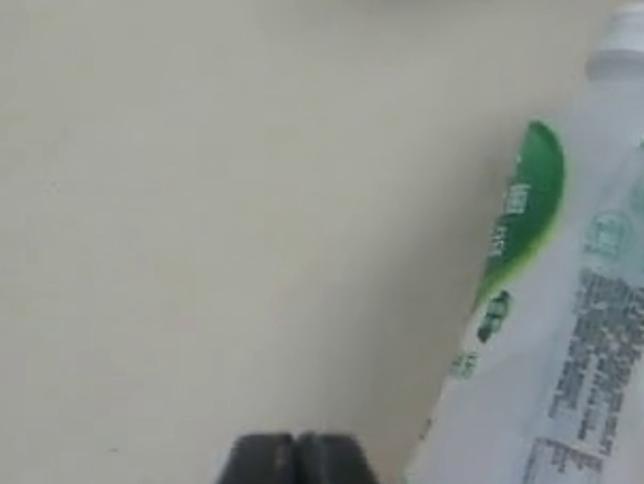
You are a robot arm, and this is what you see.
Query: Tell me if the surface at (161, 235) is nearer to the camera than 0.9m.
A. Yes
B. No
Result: A
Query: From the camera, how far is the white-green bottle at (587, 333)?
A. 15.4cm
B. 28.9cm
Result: B
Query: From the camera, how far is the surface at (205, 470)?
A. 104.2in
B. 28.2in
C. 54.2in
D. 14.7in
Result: D
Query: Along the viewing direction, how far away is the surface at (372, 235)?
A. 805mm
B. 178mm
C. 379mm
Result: C
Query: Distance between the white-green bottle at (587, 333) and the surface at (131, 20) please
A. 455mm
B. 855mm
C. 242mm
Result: C
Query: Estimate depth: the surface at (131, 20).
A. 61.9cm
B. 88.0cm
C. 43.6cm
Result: C
